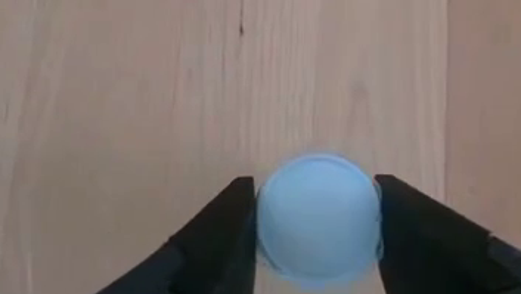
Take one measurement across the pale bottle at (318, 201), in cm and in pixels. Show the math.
Physical span ≈ 2.7 cm
Edge pixels: (317, 154), (322, 287)
Span in pixels = √((322 − 317)² + (287 − 154)²) = 133 px
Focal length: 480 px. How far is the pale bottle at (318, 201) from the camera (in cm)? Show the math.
Distance from the camera = focal length × physical span / span in pixels = 480 × 2.7 / 133 = 9.7 cm
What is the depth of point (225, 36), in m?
0.16
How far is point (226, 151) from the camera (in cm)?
15.7
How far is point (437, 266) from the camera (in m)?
0.07
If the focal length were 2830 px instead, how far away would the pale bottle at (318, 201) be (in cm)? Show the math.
Distance from the camera = focal length × physical span / span in pixels = 2830 × 2.7 / 133 = 57.5 cm
